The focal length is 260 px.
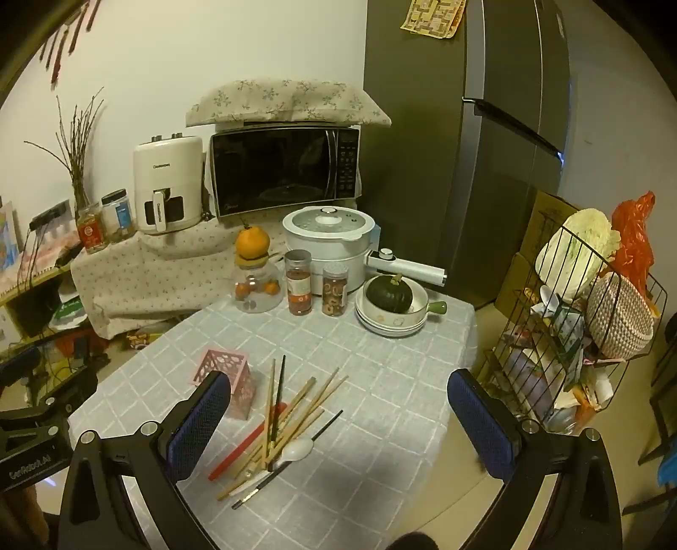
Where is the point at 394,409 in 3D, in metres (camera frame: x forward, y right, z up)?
(0.427, 0.097, -0.199)

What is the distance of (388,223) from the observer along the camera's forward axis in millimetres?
999

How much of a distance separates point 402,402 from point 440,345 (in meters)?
0.182

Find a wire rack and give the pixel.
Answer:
[593,322]

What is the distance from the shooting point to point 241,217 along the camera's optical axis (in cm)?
74.0

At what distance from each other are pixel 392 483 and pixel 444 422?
0.149 m

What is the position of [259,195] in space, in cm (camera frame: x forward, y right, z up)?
(69.0, -23.3, 29.6)

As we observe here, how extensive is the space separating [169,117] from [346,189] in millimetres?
741

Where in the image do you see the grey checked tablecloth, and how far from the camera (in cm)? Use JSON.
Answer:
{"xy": [381, 402], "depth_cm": 43.8}

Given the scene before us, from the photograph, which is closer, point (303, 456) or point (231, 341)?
point (303, 456)

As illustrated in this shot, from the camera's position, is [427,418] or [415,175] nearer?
[427,418]

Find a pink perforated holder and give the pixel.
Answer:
(233, 375)

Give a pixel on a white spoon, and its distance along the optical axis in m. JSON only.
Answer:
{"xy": [298, 449], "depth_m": 0.355}

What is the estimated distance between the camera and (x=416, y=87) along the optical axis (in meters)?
0.634

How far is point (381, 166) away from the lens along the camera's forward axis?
934 mm

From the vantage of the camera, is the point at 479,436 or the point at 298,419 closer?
the point at 479,436

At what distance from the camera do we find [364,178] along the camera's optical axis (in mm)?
1054

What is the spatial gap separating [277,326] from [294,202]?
0.397 m

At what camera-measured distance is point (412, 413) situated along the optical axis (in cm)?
41.9

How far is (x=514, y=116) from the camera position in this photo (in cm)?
52.8

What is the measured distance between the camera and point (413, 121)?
27.96 inches
